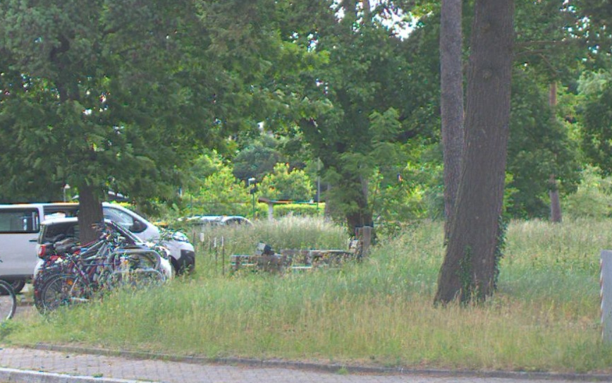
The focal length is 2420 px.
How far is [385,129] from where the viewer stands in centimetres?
6423

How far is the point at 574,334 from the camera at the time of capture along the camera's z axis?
911 inches

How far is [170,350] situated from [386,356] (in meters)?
2.81

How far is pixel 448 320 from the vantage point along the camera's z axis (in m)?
26.8

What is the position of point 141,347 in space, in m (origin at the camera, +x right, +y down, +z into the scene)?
(-1.71, 1.60, 25.02)

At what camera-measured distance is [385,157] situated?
61.0m

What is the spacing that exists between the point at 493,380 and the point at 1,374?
17.1ft

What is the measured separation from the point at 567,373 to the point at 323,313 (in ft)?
24.6

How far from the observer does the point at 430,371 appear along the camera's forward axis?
71.9 ft

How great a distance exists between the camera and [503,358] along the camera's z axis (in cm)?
2157

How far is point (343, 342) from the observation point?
23.8 metres

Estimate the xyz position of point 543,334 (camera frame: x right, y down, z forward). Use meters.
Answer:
(2.30, 1.38, 23.48)

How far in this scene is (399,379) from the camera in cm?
2183

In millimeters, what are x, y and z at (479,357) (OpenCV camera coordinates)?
(1582, 1503, 22073)

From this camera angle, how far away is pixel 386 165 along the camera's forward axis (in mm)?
62692

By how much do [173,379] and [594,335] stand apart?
4181 mm
